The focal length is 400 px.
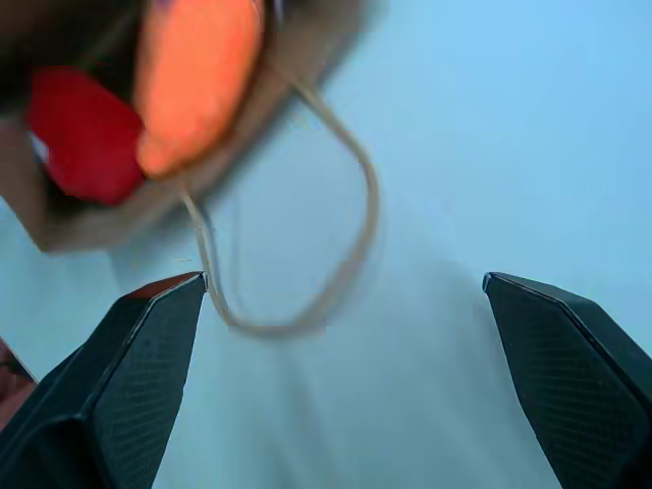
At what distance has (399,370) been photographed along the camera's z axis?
5.23 inches

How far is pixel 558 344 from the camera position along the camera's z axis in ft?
0.23

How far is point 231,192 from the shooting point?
0.20m

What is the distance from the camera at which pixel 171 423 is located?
82mm

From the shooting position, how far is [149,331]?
69mm

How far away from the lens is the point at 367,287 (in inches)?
5.84

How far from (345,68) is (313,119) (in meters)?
0.03

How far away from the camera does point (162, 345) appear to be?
74mm

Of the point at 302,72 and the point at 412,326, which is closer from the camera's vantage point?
the point at 412,326

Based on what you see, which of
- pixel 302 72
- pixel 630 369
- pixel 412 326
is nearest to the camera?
pixel 630 369

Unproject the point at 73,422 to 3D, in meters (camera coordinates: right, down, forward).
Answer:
(-0.033, 0.024, 0.054)

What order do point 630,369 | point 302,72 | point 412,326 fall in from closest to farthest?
point 630,369 < point 412,326 < point 302,72

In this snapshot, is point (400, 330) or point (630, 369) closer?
point (630, 369)

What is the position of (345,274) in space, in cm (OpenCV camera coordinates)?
(0.9, 1.1, 15.0)

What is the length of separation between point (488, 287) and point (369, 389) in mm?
59

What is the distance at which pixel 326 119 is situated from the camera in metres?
0.18

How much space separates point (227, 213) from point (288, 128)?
1.99 inches

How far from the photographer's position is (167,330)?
7.6 centimetres

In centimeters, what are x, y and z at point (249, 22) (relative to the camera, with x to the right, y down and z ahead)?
(-3.2, -9.8, 17.7)

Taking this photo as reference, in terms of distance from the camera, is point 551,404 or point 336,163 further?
point 336,163

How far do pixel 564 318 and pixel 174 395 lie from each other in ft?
0.25

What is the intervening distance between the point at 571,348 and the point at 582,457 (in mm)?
18

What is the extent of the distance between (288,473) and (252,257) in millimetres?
87
